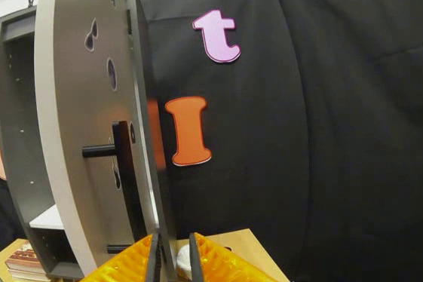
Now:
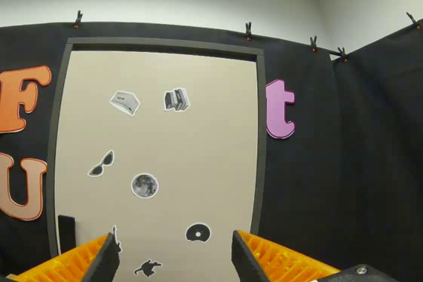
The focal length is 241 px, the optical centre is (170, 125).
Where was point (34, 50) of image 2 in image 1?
out of view
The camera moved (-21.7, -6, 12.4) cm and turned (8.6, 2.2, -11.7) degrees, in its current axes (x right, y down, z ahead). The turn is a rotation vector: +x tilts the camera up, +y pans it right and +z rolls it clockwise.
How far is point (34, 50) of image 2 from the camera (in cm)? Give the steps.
Same point in image 1: out of view, so can't triangulate
Depth by eye: about 59.8 cm
